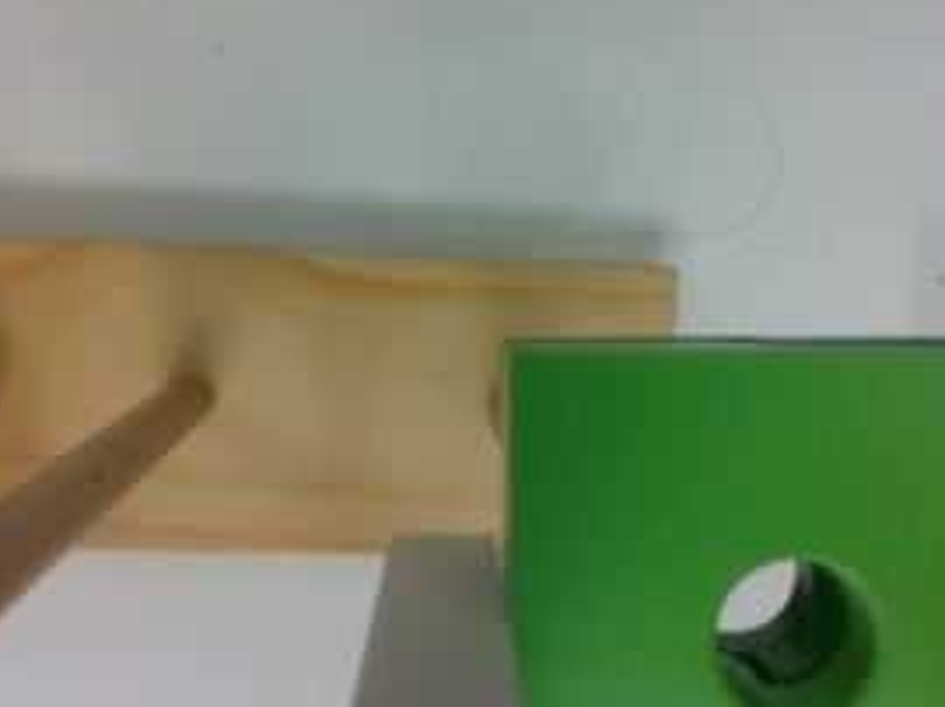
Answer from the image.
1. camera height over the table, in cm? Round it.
33 cm
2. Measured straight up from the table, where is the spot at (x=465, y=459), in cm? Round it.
2 cm
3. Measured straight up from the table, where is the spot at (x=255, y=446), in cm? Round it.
2 cm
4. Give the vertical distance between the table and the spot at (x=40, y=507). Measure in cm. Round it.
15 cm
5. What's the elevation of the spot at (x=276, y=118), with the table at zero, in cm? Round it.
0 cm
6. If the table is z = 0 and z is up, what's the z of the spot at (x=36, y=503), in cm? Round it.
15 cm
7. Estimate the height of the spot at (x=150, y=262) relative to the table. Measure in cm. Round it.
2 cm
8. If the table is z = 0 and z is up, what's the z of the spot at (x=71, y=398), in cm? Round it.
2 cm
